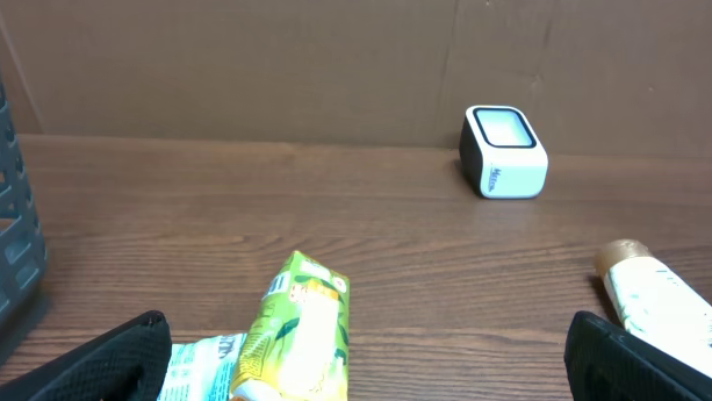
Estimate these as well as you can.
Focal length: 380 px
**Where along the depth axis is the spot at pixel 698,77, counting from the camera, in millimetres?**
585mm.

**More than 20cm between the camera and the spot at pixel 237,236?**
Yes.

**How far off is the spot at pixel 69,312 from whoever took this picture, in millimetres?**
303mm.

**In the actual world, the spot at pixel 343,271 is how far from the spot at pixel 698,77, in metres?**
0.654m.

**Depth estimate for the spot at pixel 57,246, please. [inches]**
14.6in.

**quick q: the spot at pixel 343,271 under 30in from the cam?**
Yes.

